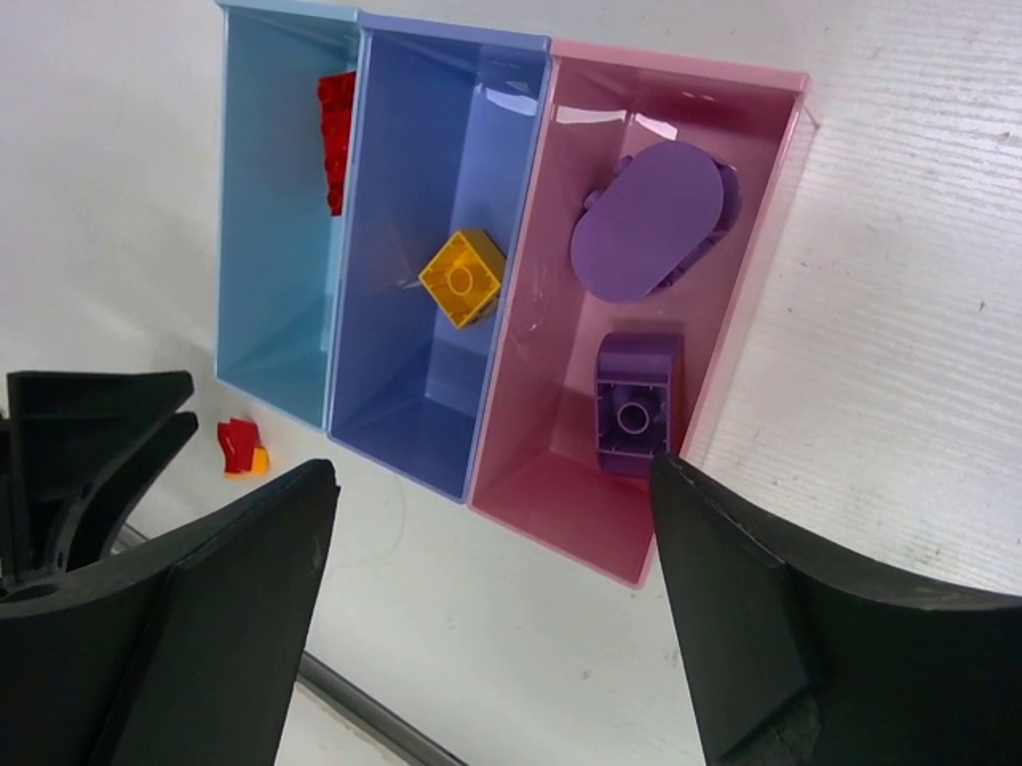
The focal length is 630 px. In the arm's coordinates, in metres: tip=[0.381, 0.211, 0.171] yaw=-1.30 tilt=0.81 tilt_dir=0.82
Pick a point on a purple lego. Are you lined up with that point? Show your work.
Purple lego: pixel (641, 382)
Going straight down, the gripper lands at: (642, 382)
Error right in the picture ≈ 0.000 m
Error up in the picture ≈ 0.000 m
Picture right, in the arm's axes = (cos(yaw), sin(yaw)) = (cos(-1.30), sin(-1.30)) = (0.267, -0.964)
Picture up, in the arm's axes = (-sin(yaw), cos(yaw)) = (0.964, 0.267)
Move = error right × picture right + error up × picture up = 0.000 × (0.267, -0.964) + 0.000 × (0.964, 0.267) = (0.000, 0.000) m
Goal = tip + move = (0.381, 0.211) + (0.000, 0.000) = (0.381, 0.211) m
Length of the move = √(0.000² + 0.000²) = 0.000 m
Lined up (within 0.02 m)? 0.000 < 0.02, so yes
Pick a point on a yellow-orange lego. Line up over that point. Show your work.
Yellow-orange lego: pixel (463, 278)
Going straight down, the gripper lands at: (642, 382)
Error right in the picture ≈ -0.082 m
Error up in the picture ≈ 0.039 m
Picture right, in the arm's axes = (cos(yaw), sin(yaw)) = (cos(-1.30), sin(-1.30)) = (0.267, -0.964)
Picture up, in the arm's axes = (-sin(yaw), cos(yaw)) = (0.964, 0.267)
Move = error right × picture right + error up × picture up = -0.082 × (0.267, -0.964) + 0.039 × (0.964, 0.267) = (0.016, 0.089) m
Goal = tip + move = (0.381, 0.211) + (0.016, 0.089) = (0.397, 0.300) m
Length of the move = √(0.016² + 0.089²) = 0.090 m
Lined up to begin with (within 0.02 m)? 0.090 ≥ 0.02, so no
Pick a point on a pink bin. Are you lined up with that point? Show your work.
Pink bin: pixel (618, 102)
Going straight down, the gripper lands at: (642, 382)
Error right in the picture ≈ -0.013 m
Error up in the picture ≈ 0.104 m
Picture right, in the arm's axes = (cos(yaw), sin(yaw)) = (cos(-1.30), sin(-1.30)) = (0.267, -0.964)
Picture up, in the arm's axes = (-sin(yaw), cos(yaw)) = (0.964, 0.267)
Move = error right × picture right + error up × picture up = -0.013 × (0.267, -0.964) + 0.104 × (0.964, 0.267) = (0.097, 0.040) m
Goal = tip + move = (0.381, 0.211) + (0.097, 0.040) = (0.478, 0.251) m
Length of the move = √(0.097² + 0.040²) = 0.105 m
Lined up (within 0.02 m)? 0.105 ≥ 0.02, so no
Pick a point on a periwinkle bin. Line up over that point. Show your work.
Periwinkle bin: pixel (452, 96)
Going straight down, the gripper lands at: (642, 382)
Error right in the picture ≈ -0.087 m
Error up in the picture ≈ 0.116 m
Picture right, in the arm's axes = (cos(yaw), sin(yaw)) = (cos(-1.30), sin(-1.30)) = (0.267, -0.964)
Picture up, in the arm's axes = (-sin(yaw), cos(yaw)) = (0.964, 0.267)
Move = error right × picture right + error up × picture up = -0.087 × (0.267, -0.964) + 0.116 × (0.964, 0.267) = (0.089, 0.115) m
Goal = tip + move = (0.381, 0.211) + (0.089, 0.115) = (0.470, 0.326) m
Length of the move = √(0.089² + 0.115²) = 0.145 m
Lined up to begin with (within 0.02 m)? 0.145 ≥ 0.02, so no
